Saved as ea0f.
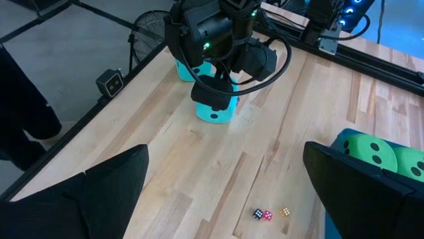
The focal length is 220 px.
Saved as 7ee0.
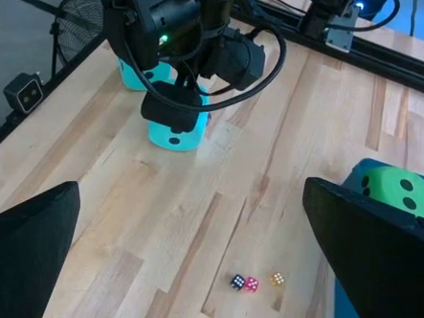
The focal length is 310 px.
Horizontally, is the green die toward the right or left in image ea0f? Right
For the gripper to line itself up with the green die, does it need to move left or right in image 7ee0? Right
